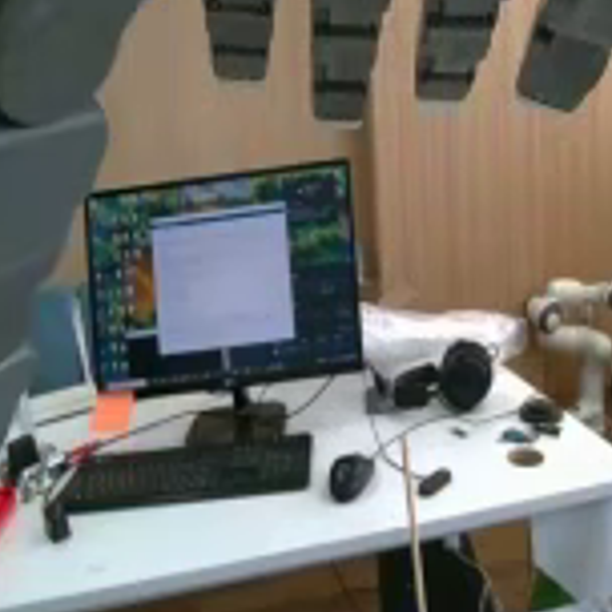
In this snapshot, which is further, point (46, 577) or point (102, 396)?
point (102, 396)

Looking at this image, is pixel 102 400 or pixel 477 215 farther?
pixel 477 215

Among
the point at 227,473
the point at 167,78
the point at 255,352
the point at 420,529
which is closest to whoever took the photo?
the point at 420,529

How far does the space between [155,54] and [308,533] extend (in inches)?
86.37

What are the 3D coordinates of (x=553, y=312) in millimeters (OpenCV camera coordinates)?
(1142, 21, 2481)

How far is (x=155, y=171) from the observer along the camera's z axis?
102.34 inches

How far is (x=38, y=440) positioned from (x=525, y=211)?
2234 millimetres

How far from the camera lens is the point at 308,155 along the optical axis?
104.15 inches

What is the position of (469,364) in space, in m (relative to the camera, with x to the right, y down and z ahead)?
(0.319, 0.086, 1.064)

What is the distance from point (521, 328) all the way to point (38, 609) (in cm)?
102.7

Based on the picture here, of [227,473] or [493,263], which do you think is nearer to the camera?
[227,473]

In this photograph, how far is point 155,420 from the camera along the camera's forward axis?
1.229 m

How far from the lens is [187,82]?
2.572 meters

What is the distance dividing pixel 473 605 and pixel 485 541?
37.65 inches

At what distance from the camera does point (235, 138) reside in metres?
2.612

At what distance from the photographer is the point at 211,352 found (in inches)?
43.34

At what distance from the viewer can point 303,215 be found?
3.550 ft

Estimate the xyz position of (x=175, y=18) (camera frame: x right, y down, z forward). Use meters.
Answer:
(-0.596, -0.993, 2.542)

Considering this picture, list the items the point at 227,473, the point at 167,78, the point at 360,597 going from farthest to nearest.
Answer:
the point at 167,78 > the point at 360,597 > the point at 227,473

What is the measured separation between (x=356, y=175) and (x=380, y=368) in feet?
5.387

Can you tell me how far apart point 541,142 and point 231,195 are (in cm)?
203.7

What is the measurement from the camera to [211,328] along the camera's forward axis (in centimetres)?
109.9

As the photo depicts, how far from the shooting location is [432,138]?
2.528m
